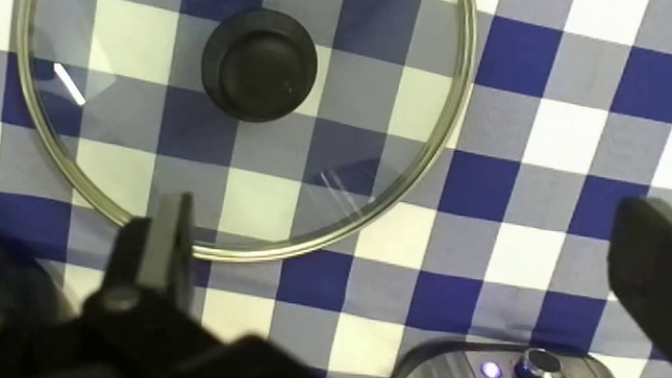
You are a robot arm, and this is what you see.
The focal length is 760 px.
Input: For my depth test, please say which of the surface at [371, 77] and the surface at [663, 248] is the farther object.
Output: surface at [371, 77]
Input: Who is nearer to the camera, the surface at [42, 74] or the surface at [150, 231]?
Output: surface at [150, 231]
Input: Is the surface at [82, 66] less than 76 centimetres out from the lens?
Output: yes
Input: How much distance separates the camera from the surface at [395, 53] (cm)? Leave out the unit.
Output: 44.2
